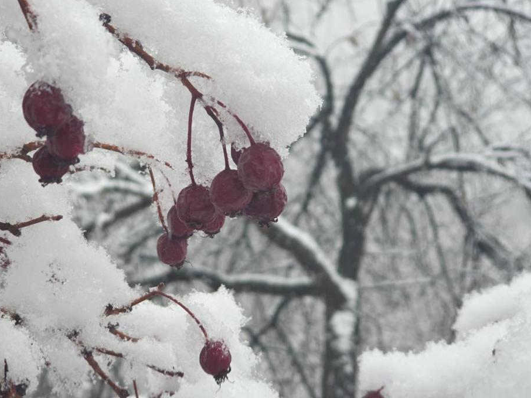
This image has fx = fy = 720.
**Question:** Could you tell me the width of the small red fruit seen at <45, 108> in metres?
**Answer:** ~0.011 metres

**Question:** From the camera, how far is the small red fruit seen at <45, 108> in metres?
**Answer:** ~0.142 metres

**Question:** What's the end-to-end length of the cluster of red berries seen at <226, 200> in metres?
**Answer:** ~0.037 metres

